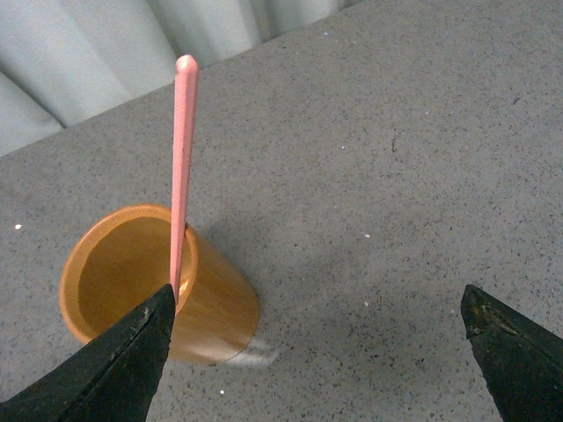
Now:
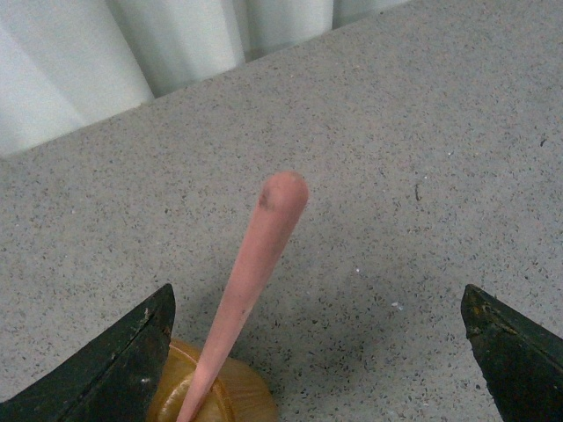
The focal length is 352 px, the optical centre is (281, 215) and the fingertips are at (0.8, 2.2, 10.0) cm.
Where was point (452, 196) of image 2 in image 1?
[424, 148]
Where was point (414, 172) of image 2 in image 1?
[393, 129]
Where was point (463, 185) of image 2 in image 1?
[435, 139]
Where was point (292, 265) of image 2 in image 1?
[282, 202]
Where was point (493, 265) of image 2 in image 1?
[453, 203]
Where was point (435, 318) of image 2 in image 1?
[396, 244]
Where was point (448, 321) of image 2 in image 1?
[406, 247]
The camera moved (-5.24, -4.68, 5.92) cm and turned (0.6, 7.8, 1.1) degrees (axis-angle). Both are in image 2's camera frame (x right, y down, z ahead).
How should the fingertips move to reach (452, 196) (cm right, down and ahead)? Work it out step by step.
Match in image 1: (424, 148)
Lens distortion: small
Without the rotation = (424, 148) rotated by (-0.6, -7.8, -1.1) degrees = (369, 152)
Disparity in x = 369 - 452 = -83 px
Pixels from centre = 369 - 281 = 88 px
Depth = (focal length * move right - pixels from centre * move ahead) / disparity = (352 * (-5.24) - 88 * 5.92) / (-83) = (-1844.48 - 520.96) / (-83) = -2365.44 / (-83) = 28.5 cm
Right of the camera = (x - centre x) * depth / focal length = (452 - 281) * 28.5 / 352 = 13.8 cm
Down from the camera = (y - centre y) * depth / focal length = (196 - 215) * 28.5 / 352 = -1.5 cm
From the fingertips = (right, down, depth) - fingertips = (13.8, -1.5, 28.5) - (0.8, 2.2, 10.0) = (13.0, -3.7, 18.5) cm
Would the fingertips close on that exact spot? no
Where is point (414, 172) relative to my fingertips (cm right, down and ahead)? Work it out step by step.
Match in image 1: (393, 129)
Lens distortion: small
Without the rotation = (393, 129) rotated by (-0.6, -7.8, -1.1) degrees = (340, 134)
Disparity in x = 340 - 414 = -74 px
Pixels from centre = 340 - 281 = 59 px
Depth = (focal length * move right - pixels from centre * move ahead) / disparity = (352 * (-5.24) - 59 * 5.92) / (-74) = (-1844.48 - 349.28) / (-74) = -2193.76 / (-74) = 29.6 cm
Right of the camera = (x - centre x) * depth / focal length = (414 - 281) * 29.6 / 352 = 11.2 cm
Down from the camera = (y - centre y) * depth / focal length = (172 - 215) * 29.6 / 352 = -3.6 cm
From the fingertips = (right, down, depth) - fingertips = (11.2, -3.6, 29.6) - (0.8, 2.2, 10.0) = (10.4, -5.8, 19.6) cm
Would the fingertips close on that exact spot? no
